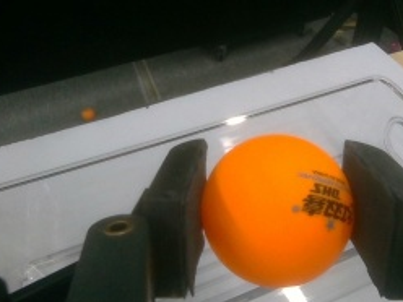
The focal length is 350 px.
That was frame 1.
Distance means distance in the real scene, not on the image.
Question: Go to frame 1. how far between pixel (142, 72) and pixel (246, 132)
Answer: 1.25 m

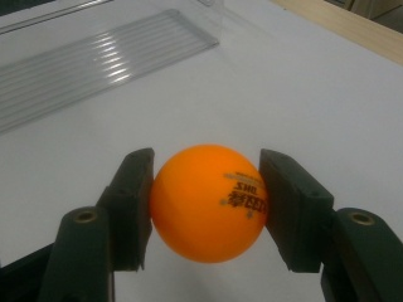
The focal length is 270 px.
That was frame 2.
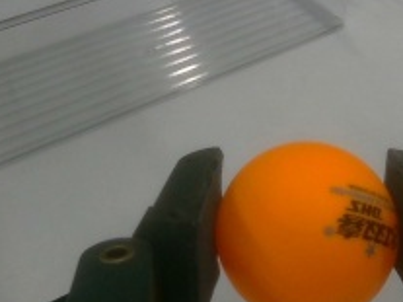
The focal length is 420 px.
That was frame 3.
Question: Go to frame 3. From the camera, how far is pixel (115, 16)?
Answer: 0.31 m

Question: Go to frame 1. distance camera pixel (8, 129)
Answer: 1.27 m

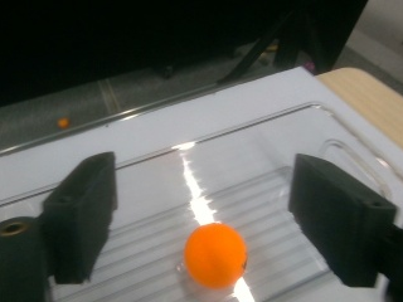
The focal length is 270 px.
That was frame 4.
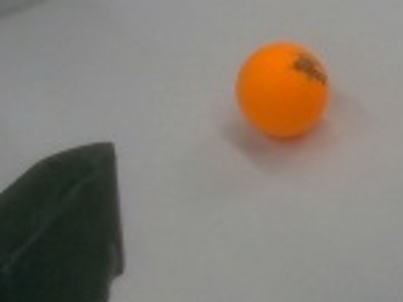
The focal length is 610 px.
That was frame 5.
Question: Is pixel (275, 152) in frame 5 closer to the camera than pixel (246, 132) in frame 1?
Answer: no

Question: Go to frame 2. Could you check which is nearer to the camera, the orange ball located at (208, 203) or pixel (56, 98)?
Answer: the orange ball located at (208, 203)

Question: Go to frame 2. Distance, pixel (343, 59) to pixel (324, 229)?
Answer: 0.25 m

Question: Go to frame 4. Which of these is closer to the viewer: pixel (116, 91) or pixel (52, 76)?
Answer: pixel (52, 76)

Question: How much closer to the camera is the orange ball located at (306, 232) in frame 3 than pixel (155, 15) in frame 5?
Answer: 0.29 m

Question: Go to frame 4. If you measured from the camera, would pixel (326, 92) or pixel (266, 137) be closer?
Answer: pixel (266, 137)

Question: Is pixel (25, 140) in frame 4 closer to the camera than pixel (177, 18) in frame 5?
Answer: no

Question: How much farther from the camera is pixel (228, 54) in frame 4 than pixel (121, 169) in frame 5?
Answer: 1.25 m

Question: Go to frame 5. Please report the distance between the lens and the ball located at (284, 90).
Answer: 0.24 m

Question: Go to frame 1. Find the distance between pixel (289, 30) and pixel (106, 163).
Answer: 1.44 m

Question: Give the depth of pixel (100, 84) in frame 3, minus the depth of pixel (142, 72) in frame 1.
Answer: -1.13 m

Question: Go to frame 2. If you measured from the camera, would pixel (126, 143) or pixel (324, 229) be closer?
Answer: pixel (324, 229)

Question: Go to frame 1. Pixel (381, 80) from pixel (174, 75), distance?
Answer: 1.21 m

